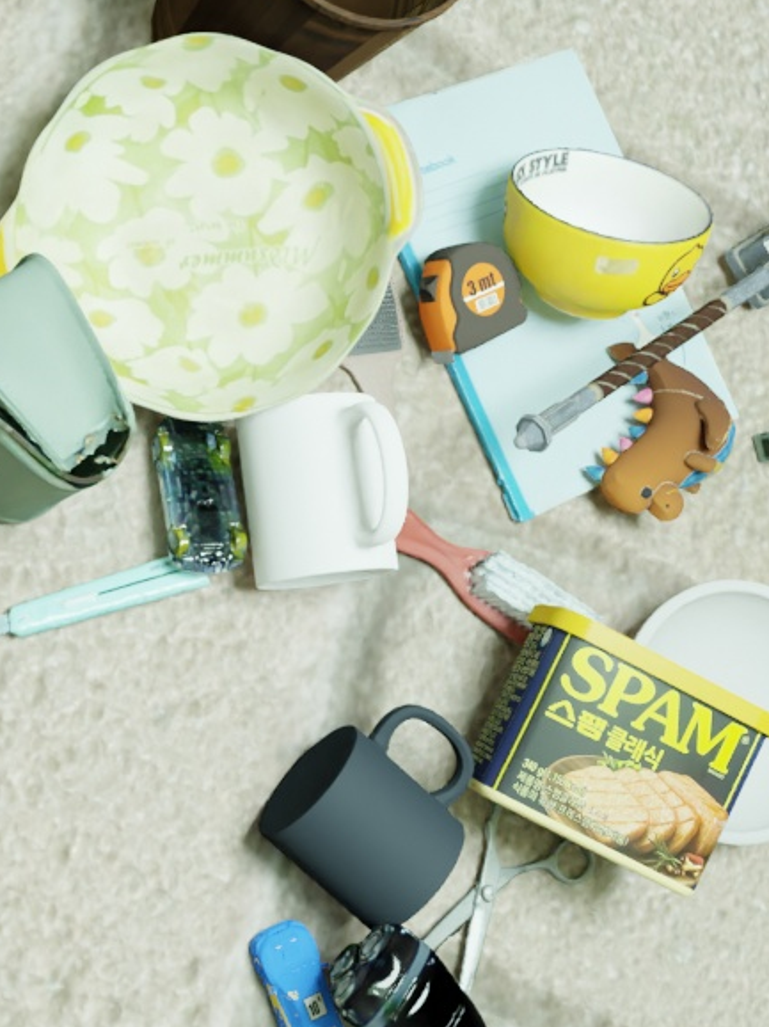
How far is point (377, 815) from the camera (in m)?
0.791
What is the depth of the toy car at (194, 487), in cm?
84.1
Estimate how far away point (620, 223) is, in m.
0.896
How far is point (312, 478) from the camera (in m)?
0.793
